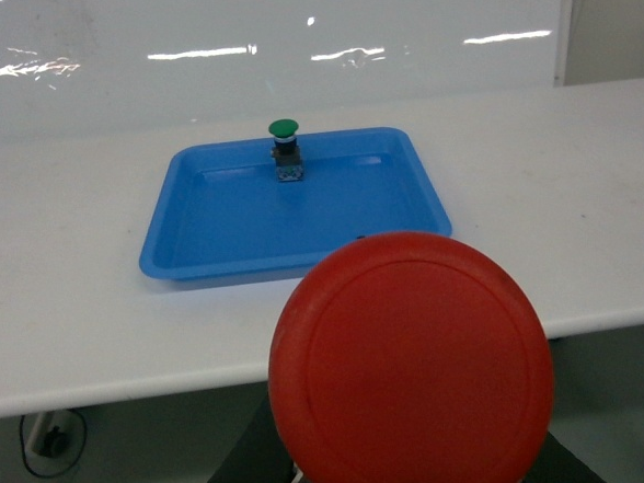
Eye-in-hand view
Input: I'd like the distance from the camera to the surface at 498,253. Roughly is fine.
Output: 47 cm.
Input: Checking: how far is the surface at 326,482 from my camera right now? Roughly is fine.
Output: 5 cm.
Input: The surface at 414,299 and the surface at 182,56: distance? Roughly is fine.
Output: 77 cm.
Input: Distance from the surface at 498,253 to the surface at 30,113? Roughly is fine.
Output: 76 cm.
